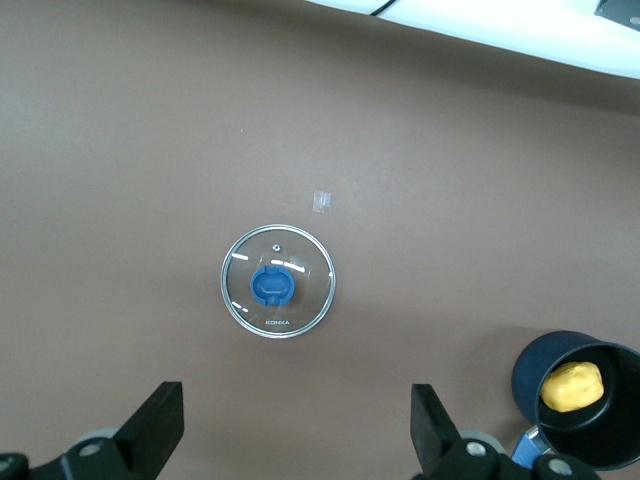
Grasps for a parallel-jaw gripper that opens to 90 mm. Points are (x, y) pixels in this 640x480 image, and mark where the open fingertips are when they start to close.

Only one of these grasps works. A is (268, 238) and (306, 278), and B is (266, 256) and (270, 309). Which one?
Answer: B

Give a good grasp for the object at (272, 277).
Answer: [[256, 262], [295, 303]]

